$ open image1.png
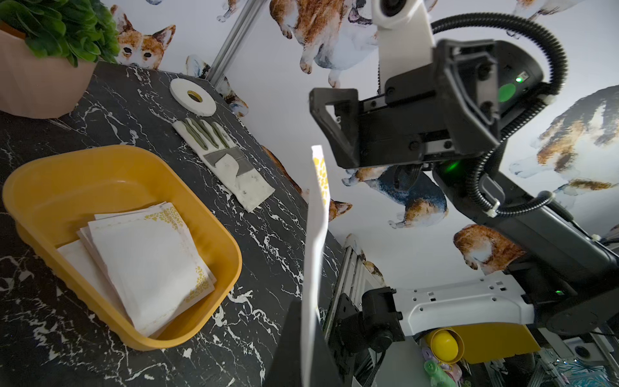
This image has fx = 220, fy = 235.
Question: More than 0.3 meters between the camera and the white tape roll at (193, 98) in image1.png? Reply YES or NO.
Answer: YES.

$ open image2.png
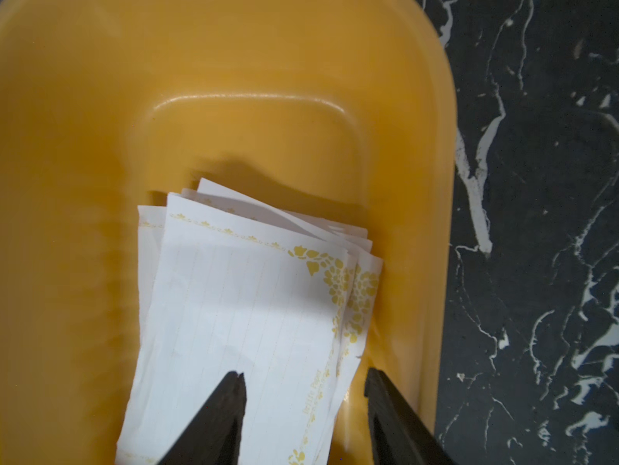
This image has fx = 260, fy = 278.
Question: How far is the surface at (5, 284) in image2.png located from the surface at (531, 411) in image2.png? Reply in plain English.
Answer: roughly 0.257 meters

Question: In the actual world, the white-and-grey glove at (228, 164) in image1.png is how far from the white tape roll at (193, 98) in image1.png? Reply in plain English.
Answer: The distance is about 0.223 meters.

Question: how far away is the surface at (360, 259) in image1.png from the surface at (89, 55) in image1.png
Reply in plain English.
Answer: approx 0.749 meters

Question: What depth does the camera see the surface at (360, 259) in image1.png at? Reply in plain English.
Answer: Around 0.727 meters.

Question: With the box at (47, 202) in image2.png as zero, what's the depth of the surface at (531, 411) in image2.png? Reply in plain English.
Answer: That's about 0.042 meters.

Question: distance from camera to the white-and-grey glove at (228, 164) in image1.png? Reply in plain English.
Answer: The camera is 0.521 meters from the white-and-grey glove at (228, 164) in image1.png.

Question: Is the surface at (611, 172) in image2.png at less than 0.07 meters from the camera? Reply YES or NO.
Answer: NO.

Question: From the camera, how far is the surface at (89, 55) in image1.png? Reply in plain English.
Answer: That's 0.256 meters.

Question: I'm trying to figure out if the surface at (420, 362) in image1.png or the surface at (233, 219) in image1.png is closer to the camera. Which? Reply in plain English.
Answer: The surface at (233, 219) in image1.png is the nearer one.

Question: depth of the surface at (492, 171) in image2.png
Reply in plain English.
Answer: Looks like 0.142 meters.

